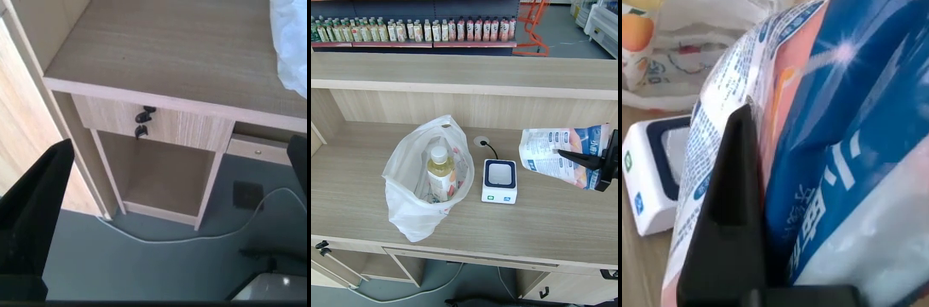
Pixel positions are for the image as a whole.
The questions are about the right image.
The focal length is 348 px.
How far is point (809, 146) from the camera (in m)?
0.064
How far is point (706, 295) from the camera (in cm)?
6.3
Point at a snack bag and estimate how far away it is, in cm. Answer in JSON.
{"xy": [894, 141], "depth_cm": 5.2}
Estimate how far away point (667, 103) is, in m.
0.386
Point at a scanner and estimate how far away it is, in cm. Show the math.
Location: (655, 171)
Edge pixels: (639, 233), (657, 119)
Size in the image = sqrt((657 - 639)^2 + (233 - 119)^2) = 115 px
True size ≈ 10.7 cm
Distance from the camera = focal length * true size / size in the image = 348 * 10.7 / 115 = 32.4 cm
